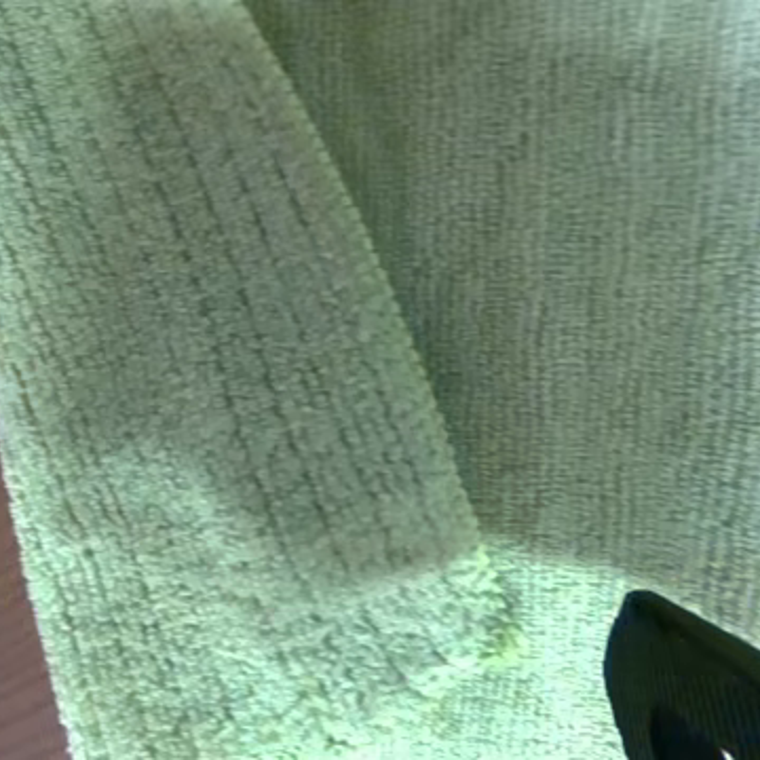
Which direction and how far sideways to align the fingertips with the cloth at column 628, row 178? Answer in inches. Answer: right 2.2 in
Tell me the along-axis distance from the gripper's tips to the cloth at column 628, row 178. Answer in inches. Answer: approximately 1.6 in
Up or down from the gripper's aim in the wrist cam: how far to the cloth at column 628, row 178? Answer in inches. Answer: up 2.1 in
